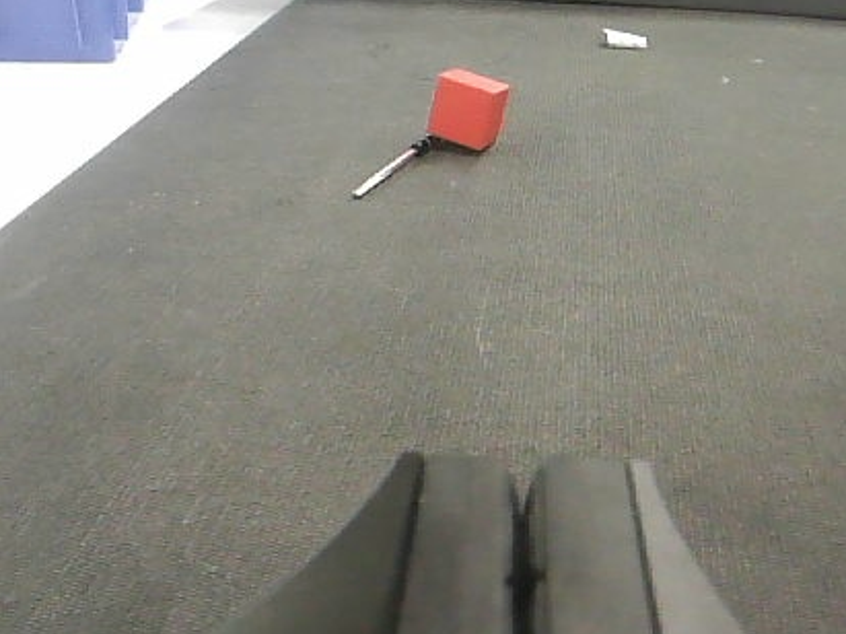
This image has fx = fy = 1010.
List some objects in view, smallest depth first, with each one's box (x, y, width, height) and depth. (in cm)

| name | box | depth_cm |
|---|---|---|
| red cube | [428, 68, 82, 82] | 59.0 |
| small white object | [601, 29, 47, 20] | 84.9 |

